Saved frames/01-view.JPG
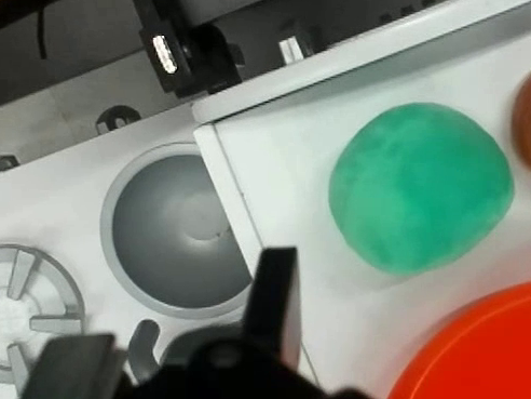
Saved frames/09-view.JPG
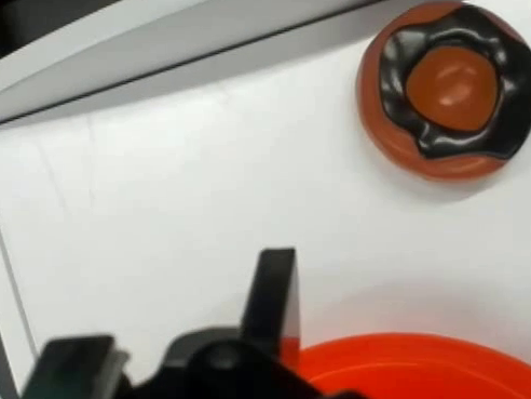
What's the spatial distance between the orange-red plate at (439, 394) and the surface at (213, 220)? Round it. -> roughly 0.10 meters
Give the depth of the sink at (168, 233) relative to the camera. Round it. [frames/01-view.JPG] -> roughly 0.78 meters
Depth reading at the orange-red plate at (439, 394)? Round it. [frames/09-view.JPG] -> roughly 0.26 meters
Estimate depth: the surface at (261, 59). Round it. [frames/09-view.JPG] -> roughly 0.28 meters
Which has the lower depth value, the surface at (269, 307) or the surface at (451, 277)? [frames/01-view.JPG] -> the surface at (269, 307)
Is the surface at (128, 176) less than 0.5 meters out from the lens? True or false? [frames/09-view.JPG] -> true
